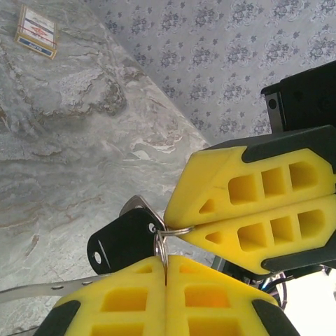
nearer item, point (183, 245) vs the key @ (123, 243) ... key @ (123, 243)
d_depth(point (27, 249), point (154, 241)) (cm) ... 15.5
distance from point (272, 171) to the silvery strip @ (3, 295) (cm) ... 24.2
the silvery strip @ (3, 295) distance to camera (cm) ... 22.7
estimated 3D distance, point (183, 245) to the key @ (123, 243) (cm) ... 31.3
est. distance point (246, 131) to point (57, 41) (cm) ... 46.9
point (246, 131) camera depth (cm) ... 69.7
depth reading for point (57, 41) (cm) ... 48.0
